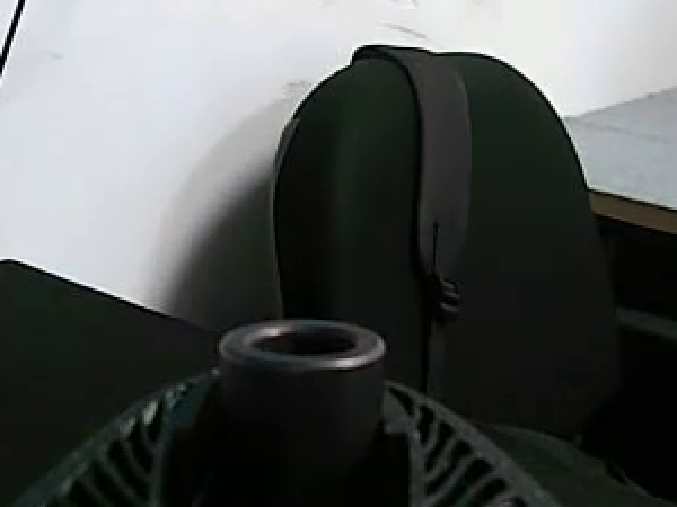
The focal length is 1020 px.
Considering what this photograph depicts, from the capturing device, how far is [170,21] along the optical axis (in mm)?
774

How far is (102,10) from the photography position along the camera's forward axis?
27.97 inches

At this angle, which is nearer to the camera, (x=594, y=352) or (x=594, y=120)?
(x=594, y=352)

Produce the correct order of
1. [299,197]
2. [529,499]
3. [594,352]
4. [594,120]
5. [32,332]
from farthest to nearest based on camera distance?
[594,120] → [594,352] → [299,197] → [32,332] → [529,499]

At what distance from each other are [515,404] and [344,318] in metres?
0.236

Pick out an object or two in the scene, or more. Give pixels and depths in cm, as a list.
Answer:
- black sleeve [296, 496]: 12.0 cm

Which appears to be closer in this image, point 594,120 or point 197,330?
point 197,330

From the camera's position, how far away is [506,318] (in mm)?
958

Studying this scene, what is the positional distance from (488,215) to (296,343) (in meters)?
0.845

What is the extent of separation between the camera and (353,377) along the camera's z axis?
0.388 ft

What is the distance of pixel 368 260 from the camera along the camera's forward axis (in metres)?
0.830

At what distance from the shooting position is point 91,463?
109 millimetres

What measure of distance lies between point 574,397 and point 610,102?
0.855 meters

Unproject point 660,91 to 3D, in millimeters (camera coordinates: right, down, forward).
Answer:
(617, -312, 1970)

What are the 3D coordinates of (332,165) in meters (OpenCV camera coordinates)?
(-0.005, -0.071, 0.817)

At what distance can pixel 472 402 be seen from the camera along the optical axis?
0.907 metres

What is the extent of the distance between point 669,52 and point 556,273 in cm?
112.9

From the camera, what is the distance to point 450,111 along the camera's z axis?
93.3cm
